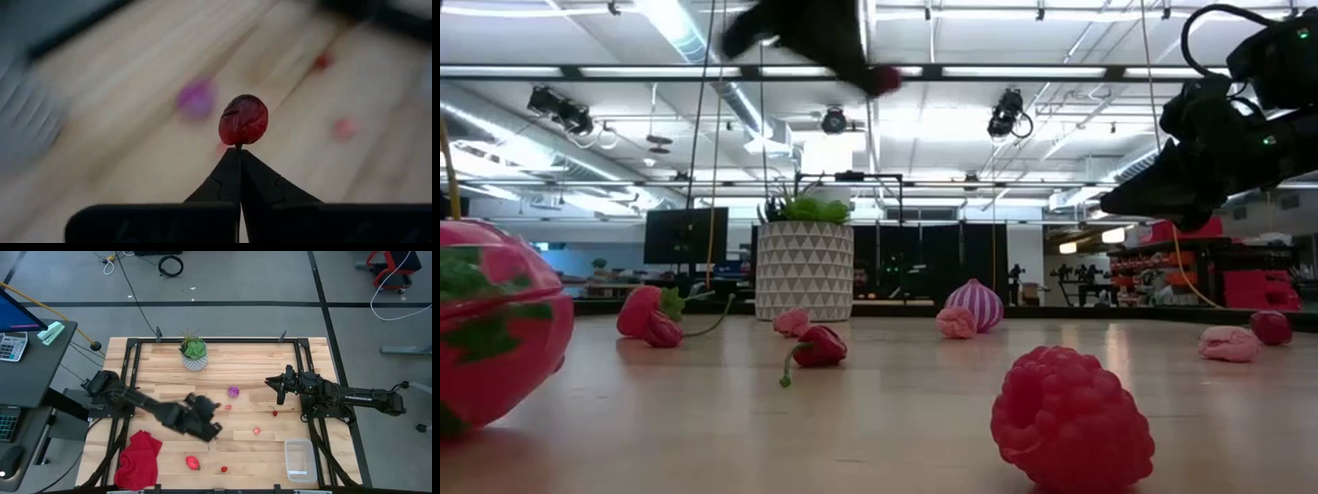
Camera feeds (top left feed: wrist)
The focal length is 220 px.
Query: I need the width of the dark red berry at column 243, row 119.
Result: Around 2.2cm, I'd say.
